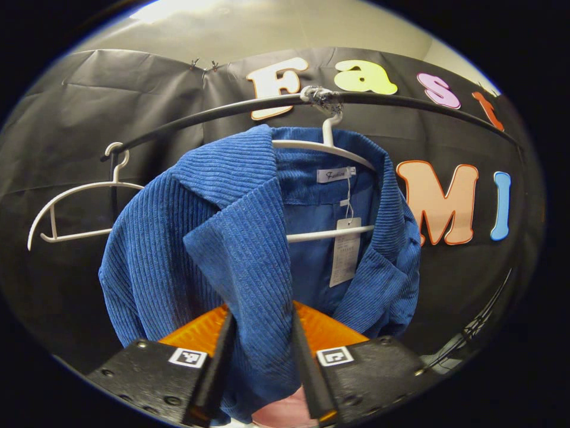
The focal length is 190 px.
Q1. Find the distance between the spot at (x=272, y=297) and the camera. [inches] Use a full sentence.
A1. From where the picture was taken, the spot at (x=272, y=297) is about 3.6 in away.

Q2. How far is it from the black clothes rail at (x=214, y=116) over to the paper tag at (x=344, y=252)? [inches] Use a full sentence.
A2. The actual distance between the black clothes rail at (x=214, y=116) and the paper tag at (x=344, y=252) is close to 9.1 in.

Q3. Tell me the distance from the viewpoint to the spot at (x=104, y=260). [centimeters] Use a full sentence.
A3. From the viewpoint of this photo, the spot at (x=104, y=260) is 8.2 cm away.

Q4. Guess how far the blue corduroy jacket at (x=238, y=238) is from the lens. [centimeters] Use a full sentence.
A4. From where the picture was taken, the blue corduroy jacket at (x=238, y=238) is about 9.3 cm away.

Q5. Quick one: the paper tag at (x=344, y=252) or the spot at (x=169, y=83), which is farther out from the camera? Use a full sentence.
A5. Seen from the camera, of the spot at (x=169, y=83) and the paper tag at (x=344, y=252) the further one is the spot at (x=169, y=83).

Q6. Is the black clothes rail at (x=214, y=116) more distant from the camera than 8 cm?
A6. yes

